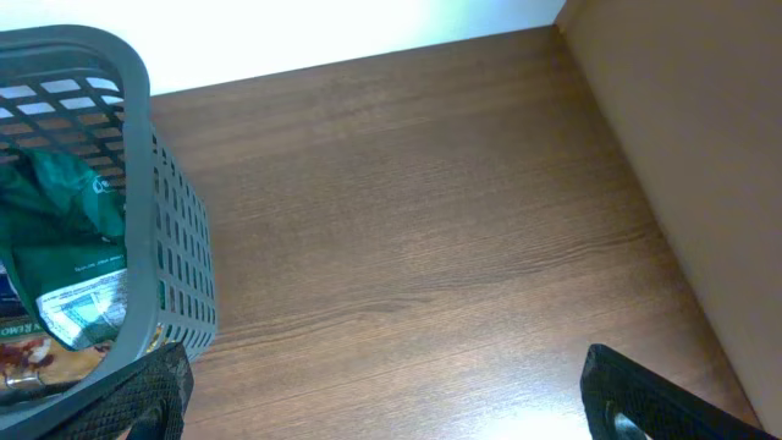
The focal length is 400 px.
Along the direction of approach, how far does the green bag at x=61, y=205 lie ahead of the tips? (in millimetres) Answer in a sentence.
The remaining forward travel before the fingers are even with the green bag at x=61, y=205 is 212mm.

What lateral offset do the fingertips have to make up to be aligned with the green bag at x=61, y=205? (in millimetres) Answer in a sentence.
The side offset from the fingertips to the green bag at x=61, y=205 works out to 258mm to the left.

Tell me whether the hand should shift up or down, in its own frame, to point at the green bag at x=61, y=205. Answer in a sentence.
To aim directly at the green bag at x=61, y=205, the end effector must shift, in its own frame, down.

